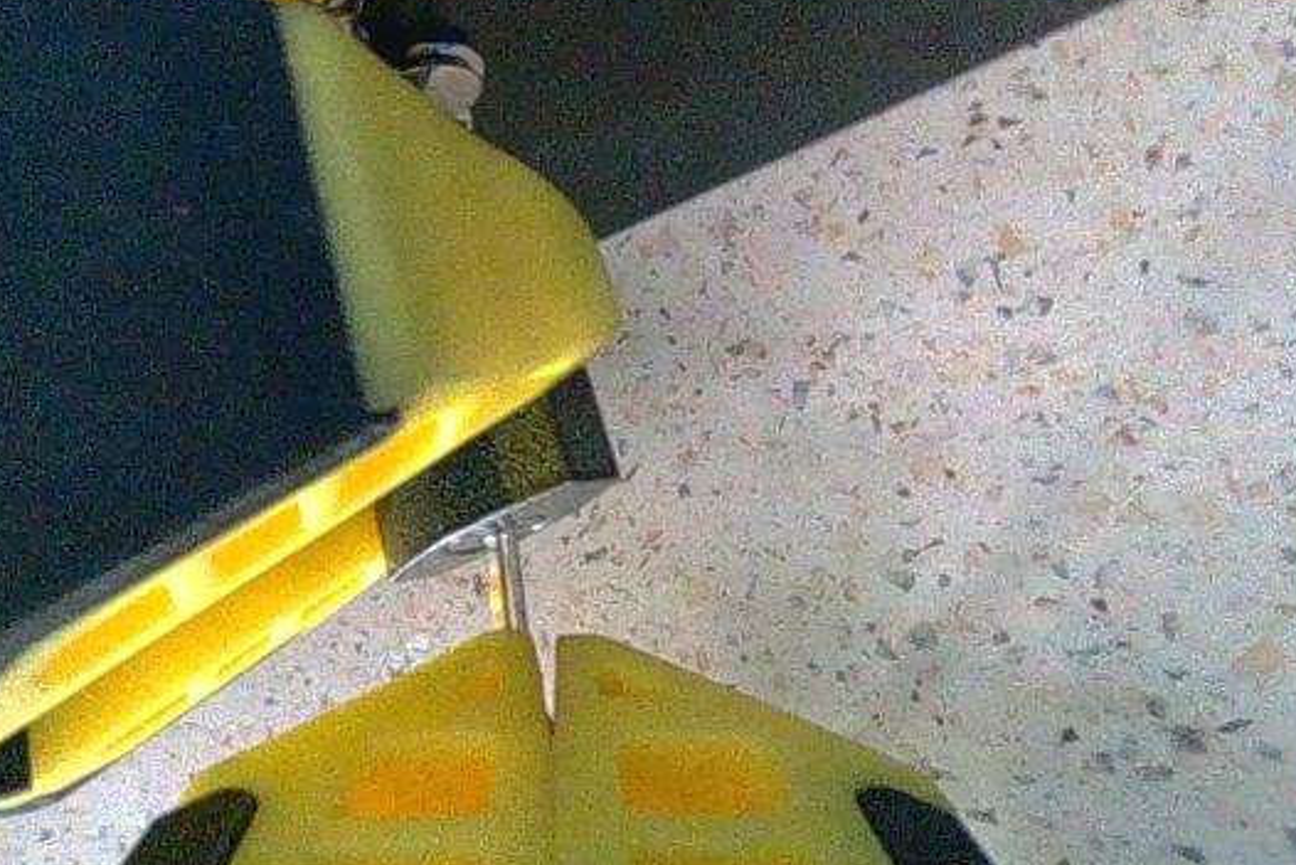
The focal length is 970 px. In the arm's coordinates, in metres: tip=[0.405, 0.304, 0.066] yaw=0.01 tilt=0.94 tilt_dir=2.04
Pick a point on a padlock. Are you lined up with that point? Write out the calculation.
Padlock: at (548, 442)
Spot straight below the gripper: (552, 686)
Error right in the image ≈ 0.005 m
Error up in the image ≈ 0.021 m
Image right, in the arm's axes = (cos(yaw), sin(yaw)) = (cos(0.01), sin(0.01)) = (1.000, 0.010)
Image up, in the arm's axes = (-sin(yaw), cos(yaw)) = (-0.010, 1.000)
Move = error right × image right + error up × image up = 0.005 × (1.000, 0.010) + 0.021 × (-0.010, 1.000) = (0.005, 0.021) m
Goal = tip + move = (0.405, 0.304) + (0.005, 0.021) = (0.410, 0.325) m
Distance to move = √(0.005² + 0.021²) = 0.022 m
Lined up (within 0.02 m)? 0.022 ≥ 0.02, so no
